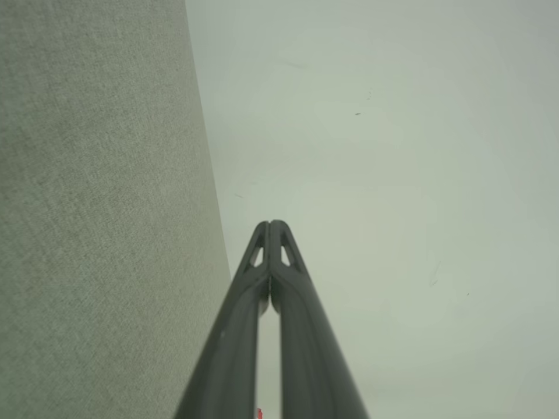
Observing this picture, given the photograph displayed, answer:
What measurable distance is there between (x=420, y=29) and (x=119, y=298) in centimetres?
54.1

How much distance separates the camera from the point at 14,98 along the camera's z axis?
132 millimetres

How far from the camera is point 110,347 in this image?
20.3cm

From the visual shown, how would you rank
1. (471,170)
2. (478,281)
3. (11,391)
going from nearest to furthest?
(11,391)
(471,170)
(478,281)

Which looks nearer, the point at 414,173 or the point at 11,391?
the point at 11,391

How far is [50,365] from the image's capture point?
0.151m

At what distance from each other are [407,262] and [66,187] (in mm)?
603

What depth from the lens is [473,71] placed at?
1.510ft

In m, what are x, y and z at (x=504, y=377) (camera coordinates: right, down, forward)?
(0.592, 0.442, 0.715)

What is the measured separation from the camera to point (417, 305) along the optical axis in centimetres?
64.3

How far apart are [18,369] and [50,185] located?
3.95 inches

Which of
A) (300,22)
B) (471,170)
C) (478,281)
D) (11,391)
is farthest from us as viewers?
(478,281)

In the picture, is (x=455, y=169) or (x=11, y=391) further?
(x=455, y=169)

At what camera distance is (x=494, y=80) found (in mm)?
462

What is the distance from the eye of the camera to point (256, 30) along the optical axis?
46.5cm

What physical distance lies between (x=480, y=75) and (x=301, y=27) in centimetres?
29.7

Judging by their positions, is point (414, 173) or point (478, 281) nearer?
point (414, 173)

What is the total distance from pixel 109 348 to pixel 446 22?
59.6 centimetres

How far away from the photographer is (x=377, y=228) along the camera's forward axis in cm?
57.4

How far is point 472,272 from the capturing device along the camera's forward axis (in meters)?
0.605

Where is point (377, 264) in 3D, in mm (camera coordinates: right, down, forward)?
(209, 117, 605)

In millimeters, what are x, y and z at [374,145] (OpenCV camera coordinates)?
(169, -113, 514)

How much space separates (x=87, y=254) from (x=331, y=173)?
0.433 meters
